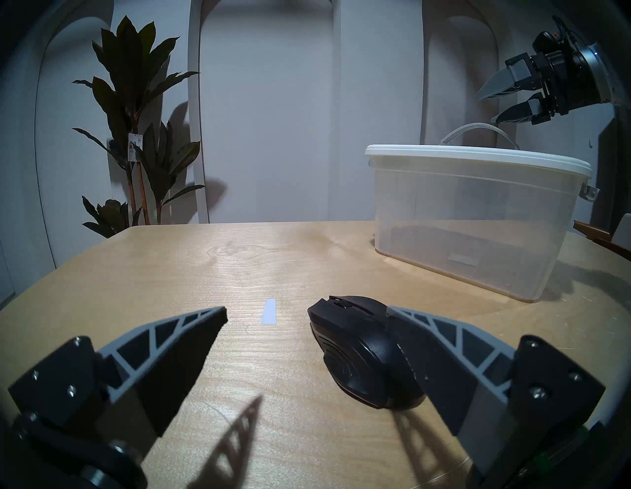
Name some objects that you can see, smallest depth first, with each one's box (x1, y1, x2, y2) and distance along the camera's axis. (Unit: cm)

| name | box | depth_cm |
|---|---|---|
| black computer mouse | [307, 296, 425, 409] | 15.4 |
| clear plastic storage box | [366, 145, 594, 301] | 24.6 |
| green potted plant | [73, 16, 203, 224] | 77.1 |

